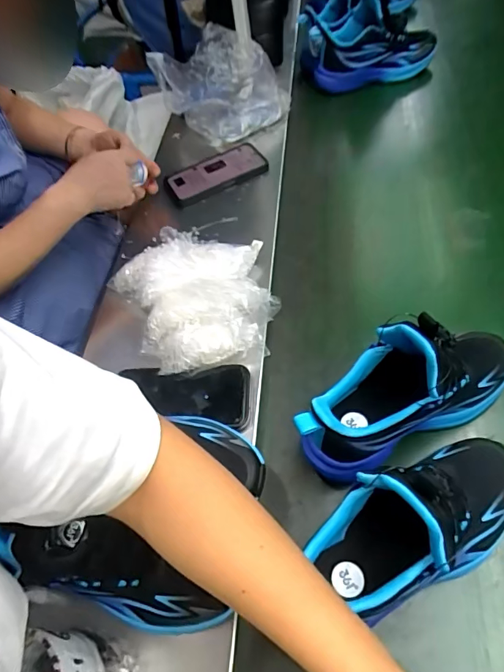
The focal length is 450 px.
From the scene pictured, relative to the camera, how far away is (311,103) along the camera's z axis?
86.4 cm

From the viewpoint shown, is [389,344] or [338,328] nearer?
[389,344]

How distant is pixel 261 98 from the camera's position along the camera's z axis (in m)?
0.81

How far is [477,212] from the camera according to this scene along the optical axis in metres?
0.65

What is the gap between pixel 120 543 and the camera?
0.33 metres

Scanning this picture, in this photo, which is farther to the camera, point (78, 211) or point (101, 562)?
point (78, 211)

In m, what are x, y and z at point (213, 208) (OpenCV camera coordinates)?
(-0.063, -0.210, 0.734)

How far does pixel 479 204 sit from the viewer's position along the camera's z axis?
66.3 centimetres

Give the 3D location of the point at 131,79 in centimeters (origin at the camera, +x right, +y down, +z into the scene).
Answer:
(-36.5, -77.3, 134.6)

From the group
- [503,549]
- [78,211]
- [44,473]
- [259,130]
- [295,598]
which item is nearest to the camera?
[44,473]

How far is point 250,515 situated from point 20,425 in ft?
0.45

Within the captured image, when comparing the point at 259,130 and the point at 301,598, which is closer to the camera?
the point at 301,598

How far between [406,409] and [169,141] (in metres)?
0.74

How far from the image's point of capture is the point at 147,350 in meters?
0.53

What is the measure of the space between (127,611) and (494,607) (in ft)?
1.02

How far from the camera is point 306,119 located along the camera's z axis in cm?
85.9

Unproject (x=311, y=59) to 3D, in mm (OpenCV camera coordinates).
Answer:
(117, -547, 883)

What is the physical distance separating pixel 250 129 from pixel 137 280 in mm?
407

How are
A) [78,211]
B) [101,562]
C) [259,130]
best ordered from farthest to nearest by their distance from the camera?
[259,130], [78,211], [101,562]

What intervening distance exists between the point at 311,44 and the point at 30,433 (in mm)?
899

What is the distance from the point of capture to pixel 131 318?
2.264 ft

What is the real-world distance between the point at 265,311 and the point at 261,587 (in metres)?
0.34

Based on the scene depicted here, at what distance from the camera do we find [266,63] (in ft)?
2.65
